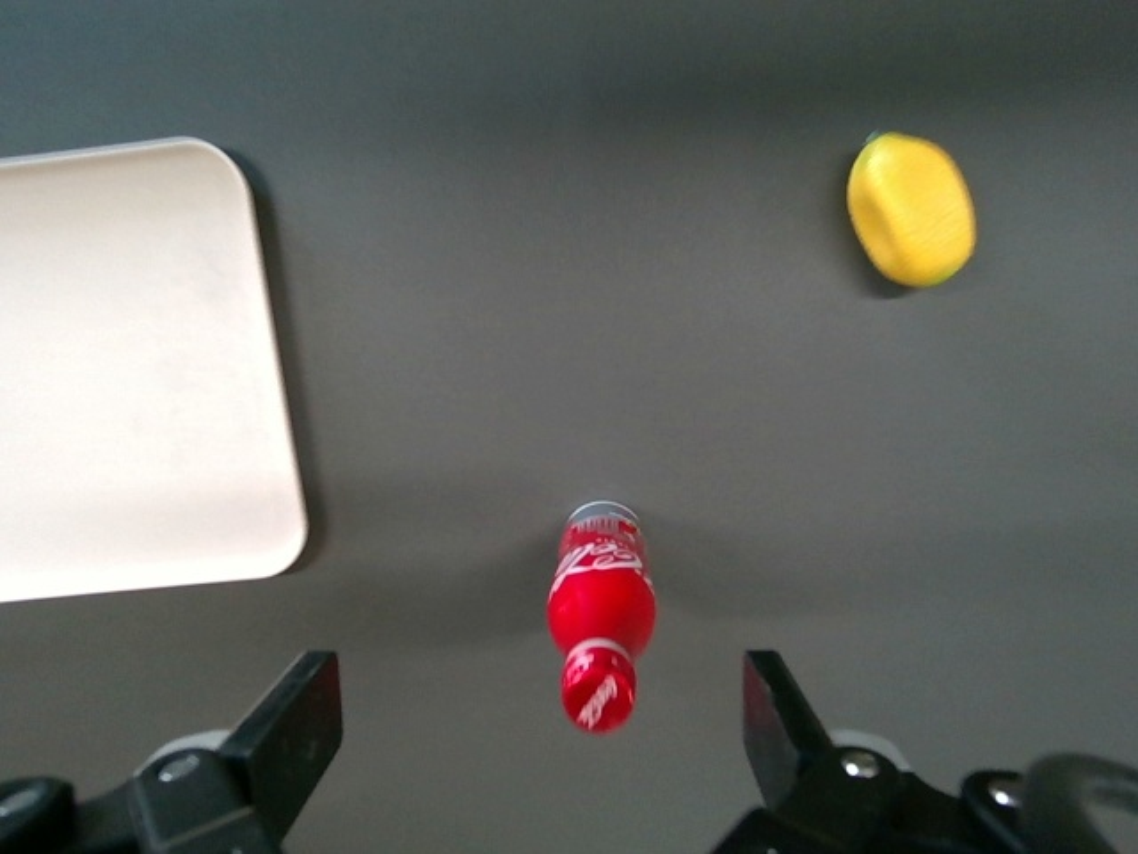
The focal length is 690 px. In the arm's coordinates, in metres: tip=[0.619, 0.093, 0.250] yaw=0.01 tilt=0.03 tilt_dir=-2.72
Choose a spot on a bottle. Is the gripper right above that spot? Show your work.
Bottle: pixel (601, 614)
Where the gripper would land: (572, 458)
Error right in the image ≈ 0.016 m
Error up in the image ≈ -0.036 m
Image right, in the arm's axes = (cos(yaw), sin(yaw)) = (cos(0.01), sin(0.01)) = (1.000, 0.010)
Image up, in the arm's axes = (-sin(yaw), cos(yaw)) = (-0.010, 1.000)
Move = error right · image right + error up · image up = 0.016 · (1.000, 0.010) + (-0.036) · (-0.010, 1.000) = (0.016, -0.036) m
Target = tip + move = (0.619, 0.093) + (0.016, -0.036) = (0.635, 0.057) m
Length of the move = √(0.016² + (-0.036)²) = 0.039 m
Lined up (within 0.02 m)? 0.039 ≥ 0.02, so no
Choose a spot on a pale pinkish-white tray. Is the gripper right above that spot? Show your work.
Pale pinkish-white tray: pixel (125, 356)
Where the gripper would land: (572, 458)
Error right in the image ≈ -0.263 m
Error up in the image ≈ 0.067 m
Image right, in the arm's axes = (cos(yaw), sin(yaw)) = (cos(0.01), sin(0.01)) = (1.000, 0.010)
Image up, in the arm's axes = (-sin(yaw), cos(yaw)) = (-0.010, 1.000)
Move = error right · image right + error up · image up = -0.263 · (1.000, 0.010) + 0.067 · (-0.010, 1.000) = (-0.264, 0.064) m
Target = tip + move = (0.619, 0.093) + (-0.264, 0.064) = (0.355, 0.157) m
Length of the move = √((-0.264)² + 0.064²) = 0.272 m
Lined up (within 0.02 m)? 0.272 ≥ 0.02, so no
